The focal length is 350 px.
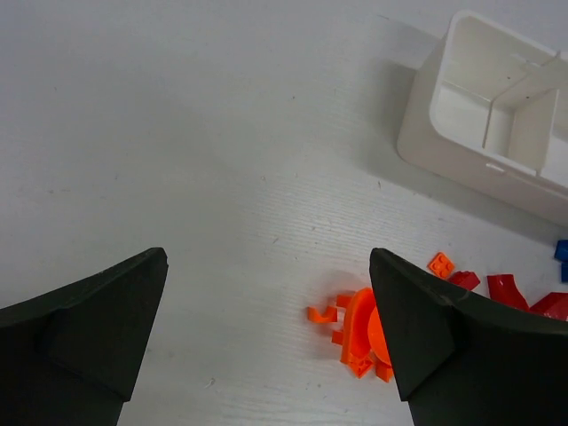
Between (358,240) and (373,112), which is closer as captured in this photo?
(358,240)

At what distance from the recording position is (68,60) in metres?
0.237

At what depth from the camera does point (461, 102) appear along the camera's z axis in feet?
0.958

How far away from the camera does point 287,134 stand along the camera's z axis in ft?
0.850

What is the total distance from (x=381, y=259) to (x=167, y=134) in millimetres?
176

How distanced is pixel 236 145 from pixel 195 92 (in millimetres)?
49

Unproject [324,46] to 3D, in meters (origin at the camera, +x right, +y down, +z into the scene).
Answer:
(0.031, -0.138, 0.278)

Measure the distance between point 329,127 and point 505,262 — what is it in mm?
178

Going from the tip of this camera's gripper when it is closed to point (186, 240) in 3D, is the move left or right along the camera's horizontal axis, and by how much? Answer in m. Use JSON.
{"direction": "left", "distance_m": 0.061}

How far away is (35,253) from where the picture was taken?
0.701ft

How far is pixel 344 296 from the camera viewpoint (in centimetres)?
24.0

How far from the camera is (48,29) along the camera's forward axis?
0.238 m

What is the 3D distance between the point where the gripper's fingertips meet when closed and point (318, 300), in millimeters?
106

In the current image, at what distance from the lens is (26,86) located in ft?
0.751

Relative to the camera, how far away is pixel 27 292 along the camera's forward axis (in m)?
0.209

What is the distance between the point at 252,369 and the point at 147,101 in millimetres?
197

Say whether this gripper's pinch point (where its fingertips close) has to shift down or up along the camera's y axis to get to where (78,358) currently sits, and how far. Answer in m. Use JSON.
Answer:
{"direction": "down", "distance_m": 0.019}

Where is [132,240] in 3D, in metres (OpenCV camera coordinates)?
(-0.100, 0.015, 0.226)

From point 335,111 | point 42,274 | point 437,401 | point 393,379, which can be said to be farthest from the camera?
point 335,111

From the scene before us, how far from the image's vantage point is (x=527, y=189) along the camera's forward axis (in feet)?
0.807

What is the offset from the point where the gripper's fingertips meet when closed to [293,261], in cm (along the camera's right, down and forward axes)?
(1.1, 1.4, 9.5)

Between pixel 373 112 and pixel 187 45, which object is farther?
pixel 373 112

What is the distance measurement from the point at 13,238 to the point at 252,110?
0.176 metres

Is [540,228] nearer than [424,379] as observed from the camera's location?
No

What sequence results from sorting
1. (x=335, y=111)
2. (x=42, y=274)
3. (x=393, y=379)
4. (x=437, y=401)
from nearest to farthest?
(x=437, y=401)
(x=42, y=274)
(x=393, y=379)
(x=335, y=111)

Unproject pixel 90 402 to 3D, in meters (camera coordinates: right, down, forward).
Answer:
(-0.053, 0.050, 0.093)

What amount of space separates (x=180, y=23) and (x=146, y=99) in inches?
2.63
